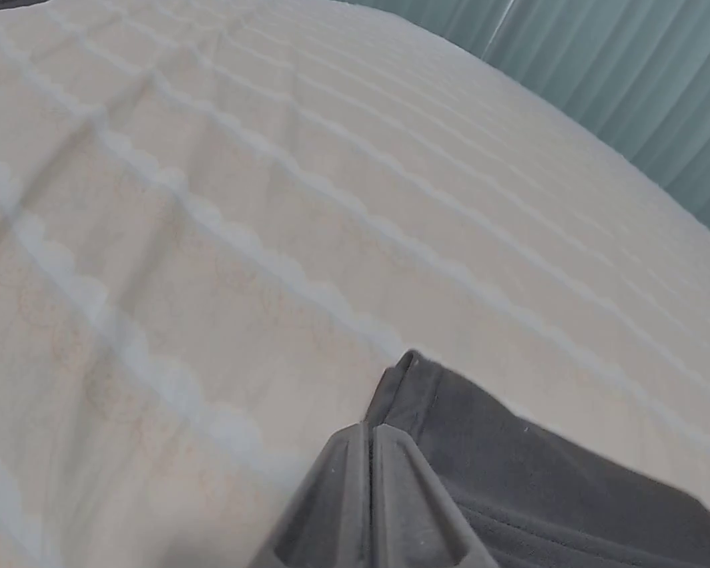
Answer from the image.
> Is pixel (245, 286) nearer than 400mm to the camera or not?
Yes
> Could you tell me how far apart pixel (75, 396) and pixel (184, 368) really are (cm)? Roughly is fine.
About 4cm
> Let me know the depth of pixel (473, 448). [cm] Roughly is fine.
About 14cm
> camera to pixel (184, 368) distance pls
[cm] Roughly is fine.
About 13cm
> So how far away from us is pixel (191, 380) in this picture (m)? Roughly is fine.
About 0.13m
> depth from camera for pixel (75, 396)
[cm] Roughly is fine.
About 10cm
